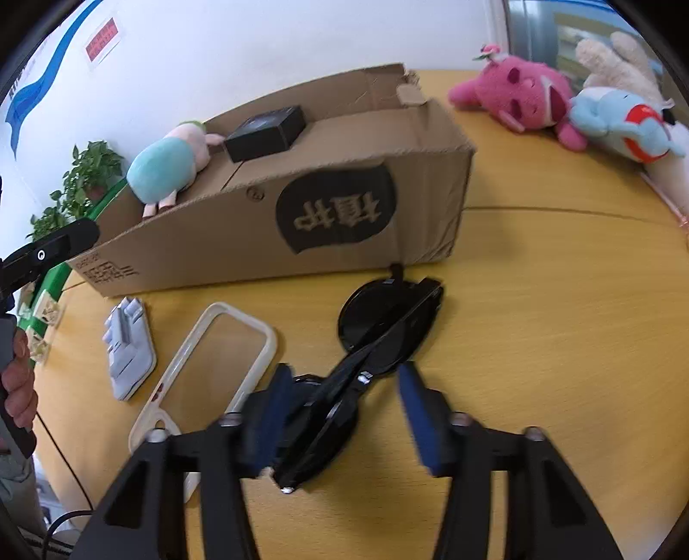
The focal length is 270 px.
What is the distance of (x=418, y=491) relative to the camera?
0.322ft

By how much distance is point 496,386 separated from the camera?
0.12 metres

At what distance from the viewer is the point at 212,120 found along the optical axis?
1.168 ft

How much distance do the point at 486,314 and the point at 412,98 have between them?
0.19 m

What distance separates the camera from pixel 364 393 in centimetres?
13.2

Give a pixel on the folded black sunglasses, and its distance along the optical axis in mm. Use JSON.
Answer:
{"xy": [379, 336], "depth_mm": 131}

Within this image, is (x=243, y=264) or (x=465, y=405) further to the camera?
(x=243, y=264)

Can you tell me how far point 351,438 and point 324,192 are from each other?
12.1cm

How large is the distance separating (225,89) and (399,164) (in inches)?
39.14

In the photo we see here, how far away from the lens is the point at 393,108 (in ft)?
1.08

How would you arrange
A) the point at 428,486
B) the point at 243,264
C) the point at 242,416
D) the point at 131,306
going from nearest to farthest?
the point at 242,416 < the point at 428,486 < the point at 243,264 < the point at 131,306

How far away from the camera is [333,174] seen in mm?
109

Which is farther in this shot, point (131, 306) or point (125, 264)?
point (131, 306)

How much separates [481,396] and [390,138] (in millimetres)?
284

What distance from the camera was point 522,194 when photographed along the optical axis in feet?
0.60

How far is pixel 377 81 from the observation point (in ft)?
0.98

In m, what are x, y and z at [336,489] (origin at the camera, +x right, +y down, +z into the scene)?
(-0.004, 0.094, 0.107)

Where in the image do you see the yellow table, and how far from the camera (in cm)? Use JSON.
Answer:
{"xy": [560, 345], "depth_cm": 11.6}

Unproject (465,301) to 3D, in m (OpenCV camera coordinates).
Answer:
(0.072, 0.001, 0.148)

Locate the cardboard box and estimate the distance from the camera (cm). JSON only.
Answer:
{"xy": [302, 207], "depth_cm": 12.7}
